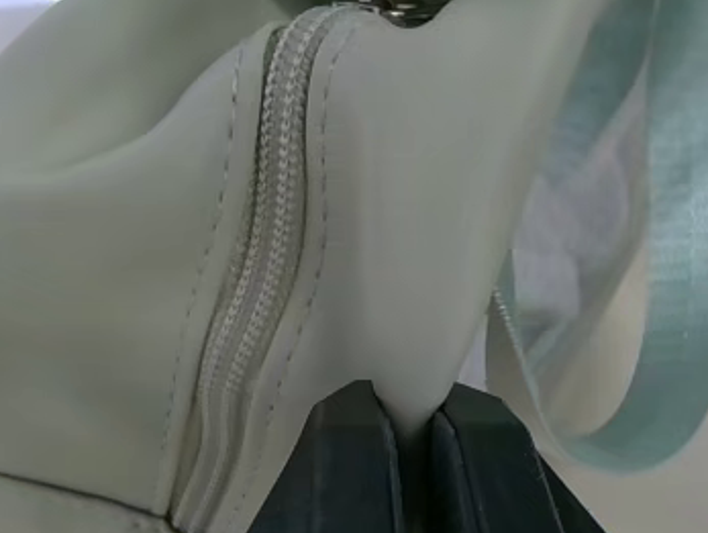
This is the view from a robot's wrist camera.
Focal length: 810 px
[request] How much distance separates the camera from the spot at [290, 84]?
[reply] 100mm.
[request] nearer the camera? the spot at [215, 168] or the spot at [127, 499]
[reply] The spot at [215, 168].
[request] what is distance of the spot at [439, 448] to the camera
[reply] 80mm.
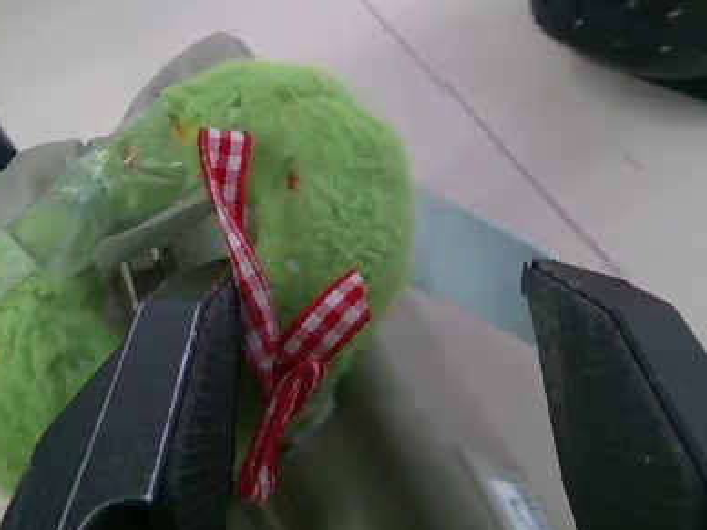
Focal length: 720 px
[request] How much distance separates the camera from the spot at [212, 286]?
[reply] 92mm.
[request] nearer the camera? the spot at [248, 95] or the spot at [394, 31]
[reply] The spot at [248, 95].
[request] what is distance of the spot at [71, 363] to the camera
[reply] 105mm.
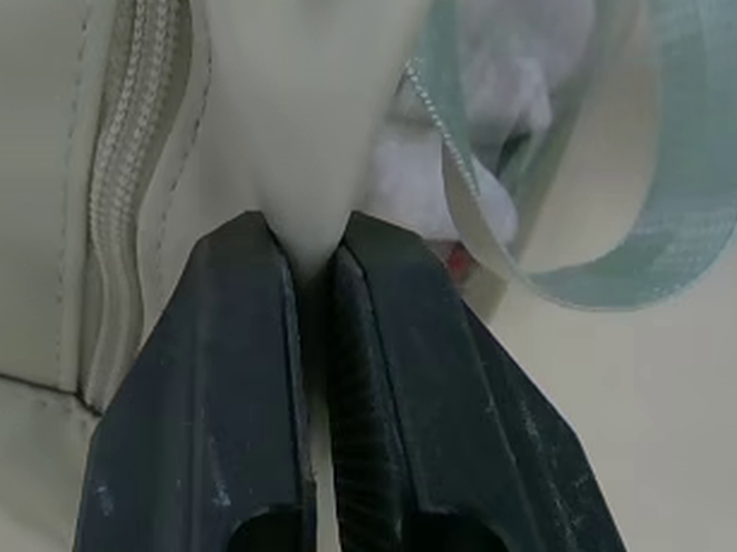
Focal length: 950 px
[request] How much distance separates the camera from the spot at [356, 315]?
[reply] 77mm.
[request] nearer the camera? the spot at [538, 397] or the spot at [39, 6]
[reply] The spot at [538, 397].
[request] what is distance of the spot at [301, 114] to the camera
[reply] 90mm.
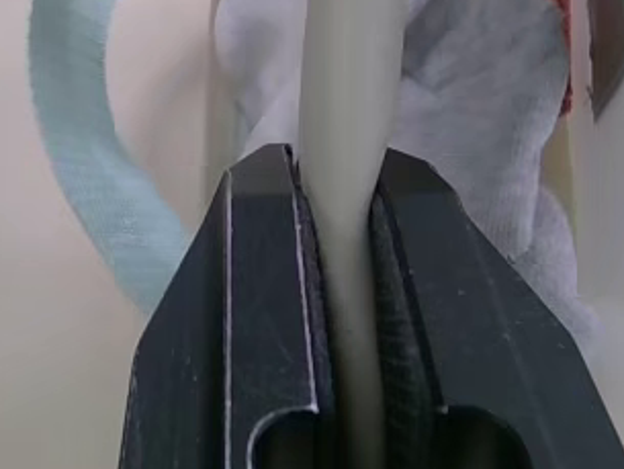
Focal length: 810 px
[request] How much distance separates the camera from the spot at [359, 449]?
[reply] 71mm.
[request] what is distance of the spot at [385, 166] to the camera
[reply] 76mm.
